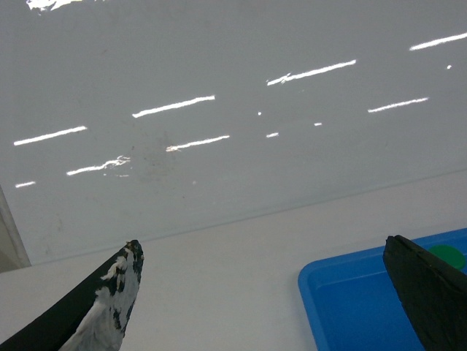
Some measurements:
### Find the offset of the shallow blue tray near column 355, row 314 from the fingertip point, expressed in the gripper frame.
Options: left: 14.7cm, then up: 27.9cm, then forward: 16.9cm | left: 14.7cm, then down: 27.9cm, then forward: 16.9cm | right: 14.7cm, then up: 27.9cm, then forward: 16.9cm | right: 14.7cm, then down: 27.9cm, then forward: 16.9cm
right: 14.7cm, then down: 27.9cm, then forward: 16.9cm

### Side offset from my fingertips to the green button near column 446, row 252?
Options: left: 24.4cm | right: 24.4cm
right: 24.4cm

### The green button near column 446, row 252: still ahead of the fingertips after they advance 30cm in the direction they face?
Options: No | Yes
No

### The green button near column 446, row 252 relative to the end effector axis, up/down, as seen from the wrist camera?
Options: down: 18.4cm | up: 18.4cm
down: 18.4cm

